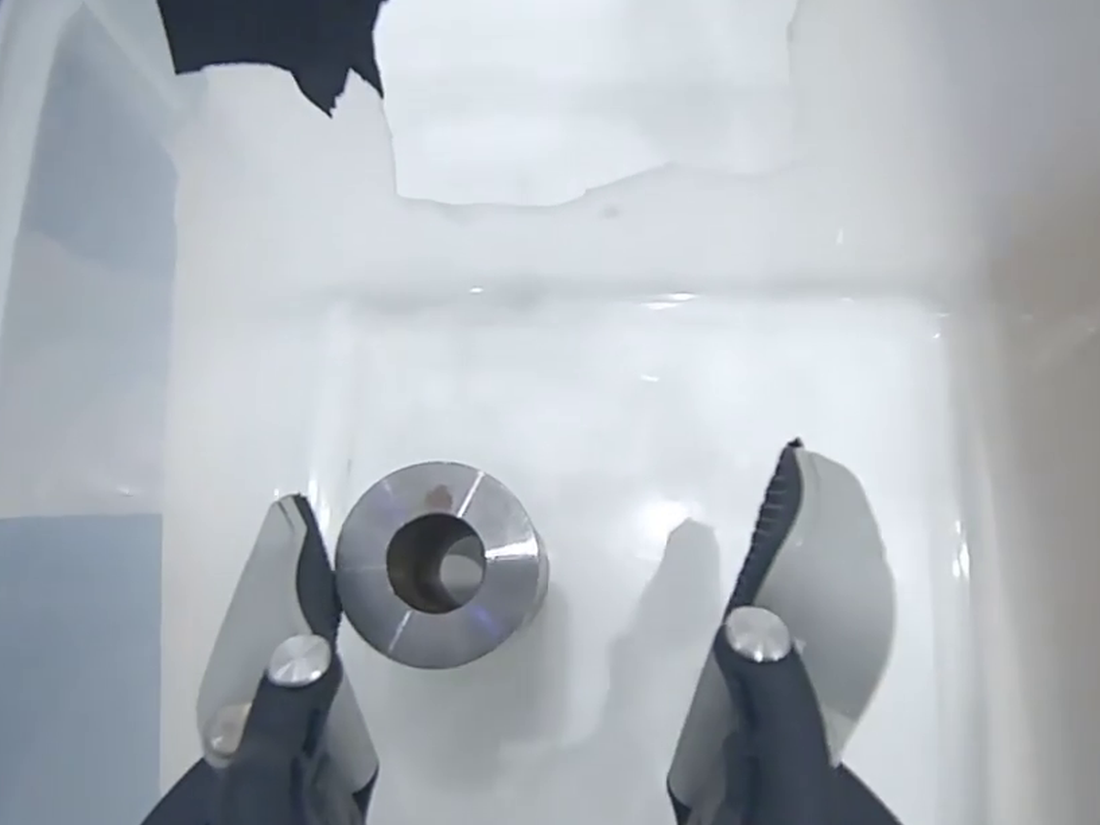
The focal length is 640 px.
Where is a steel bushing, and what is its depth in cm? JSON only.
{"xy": [438, 579], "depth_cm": 12.3}
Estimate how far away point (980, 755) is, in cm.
14.9
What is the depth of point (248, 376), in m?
0.17
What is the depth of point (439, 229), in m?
0.15
